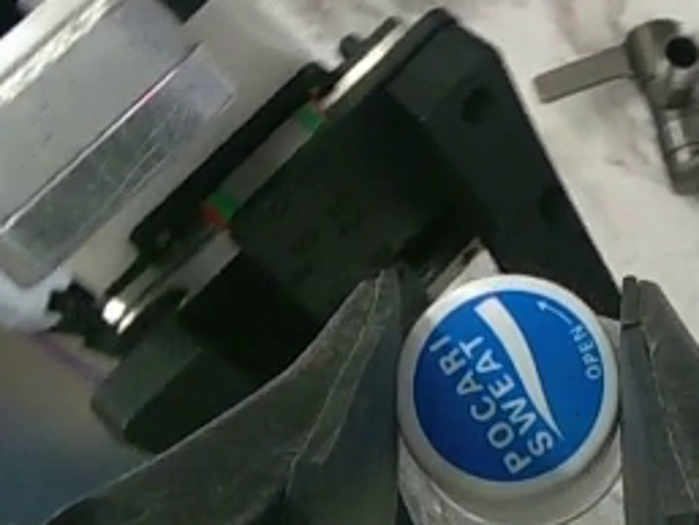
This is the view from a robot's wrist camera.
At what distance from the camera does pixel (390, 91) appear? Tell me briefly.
From the viewpoint of this photo, pixel (390, 91) is 20.5 cm away.
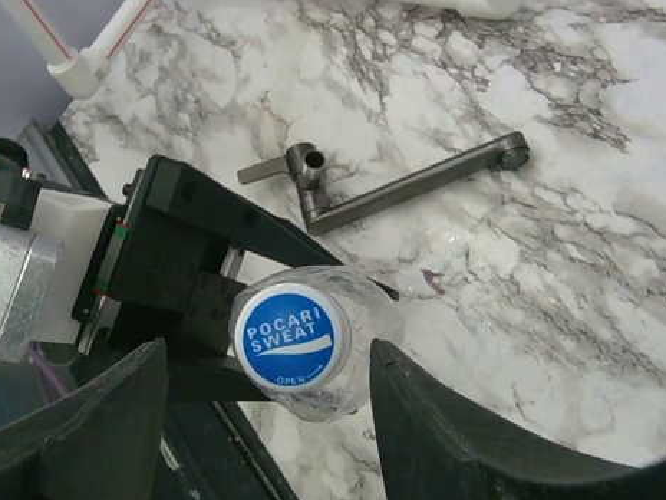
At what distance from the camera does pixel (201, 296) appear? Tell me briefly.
From the viewpoint of this photo, pixel (201, 296) is 26.4 cm away.
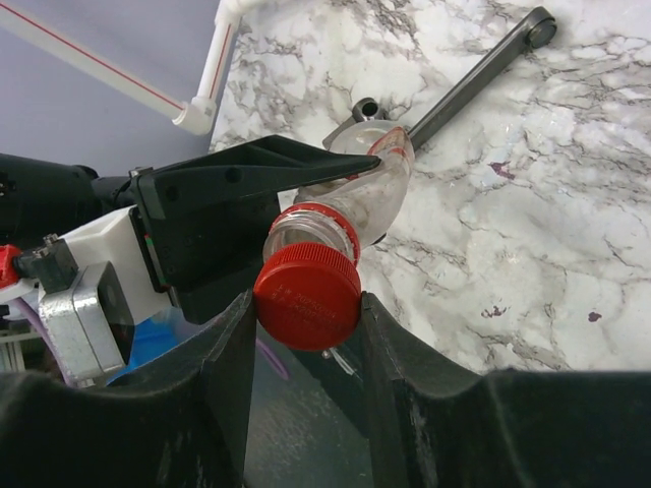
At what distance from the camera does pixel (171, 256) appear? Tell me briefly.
From the viewpoint of this photo, pixel (171, 256) is 20.9 cm away.
